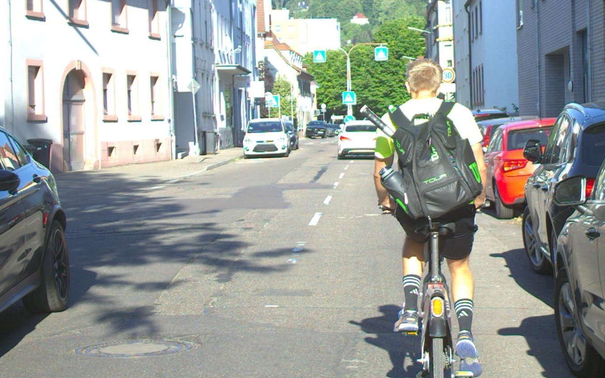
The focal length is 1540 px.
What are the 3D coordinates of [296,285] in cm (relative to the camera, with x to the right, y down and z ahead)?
(-6, 88, 1406)

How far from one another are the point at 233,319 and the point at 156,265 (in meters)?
4.44

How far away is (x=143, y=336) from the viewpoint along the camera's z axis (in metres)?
10.9

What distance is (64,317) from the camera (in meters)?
12.2

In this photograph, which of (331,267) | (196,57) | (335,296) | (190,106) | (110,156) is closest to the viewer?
(335,296)

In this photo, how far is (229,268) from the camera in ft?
51.3

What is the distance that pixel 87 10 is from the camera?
48.5m

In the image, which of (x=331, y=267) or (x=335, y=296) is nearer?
(x=335, y=296)

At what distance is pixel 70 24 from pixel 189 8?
1396 cm

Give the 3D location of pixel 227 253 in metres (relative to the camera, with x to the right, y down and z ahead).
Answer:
(-0.83, 0.72, 17.13)

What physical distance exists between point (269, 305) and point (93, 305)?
147 centimetres

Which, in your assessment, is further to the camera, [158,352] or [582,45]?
[582,45]

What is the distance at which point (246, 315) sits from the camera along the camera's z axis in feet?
39.6

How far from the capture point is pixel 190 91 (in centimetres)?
6469

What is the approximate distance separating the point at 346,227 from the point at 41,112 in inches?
961

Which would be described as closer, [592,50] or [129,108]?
[592,50]

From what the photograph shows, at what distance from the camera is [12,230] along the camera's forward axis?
1054 cm

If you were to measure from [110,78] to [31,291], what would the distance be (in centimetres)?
3902

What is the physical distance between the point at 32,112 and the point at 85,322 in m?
32.2

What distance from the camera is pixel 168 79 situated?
56.5 metres

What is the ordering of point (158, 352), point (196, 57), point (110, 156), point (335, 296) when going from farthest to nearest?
point (196, 57)
point (110, 156)
point (335, 296)
point (158, 352)

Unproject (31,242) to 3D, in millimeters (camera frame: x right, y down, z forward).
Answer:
(-1935, 376, 11008)

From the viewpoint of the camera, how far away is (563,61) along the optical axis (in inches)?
1693
